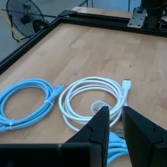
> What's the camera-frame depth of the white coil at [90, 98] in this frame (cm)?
The camera is 35 centimetres from the white coil at [90, 98].
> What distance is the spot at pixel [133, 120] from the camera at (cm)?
Roughly 8 centimetres.
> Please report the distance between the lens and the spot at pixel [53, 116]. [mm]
About 328 millimetres from the camera.
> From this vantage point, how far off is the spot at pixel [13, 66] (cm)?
I'd estimate 47 centimetres.
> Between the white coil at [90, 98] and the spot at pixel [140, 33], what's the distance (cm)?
Straight line: 34 centimetres.
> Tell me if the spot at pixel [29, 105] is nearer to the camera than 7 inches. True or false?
false
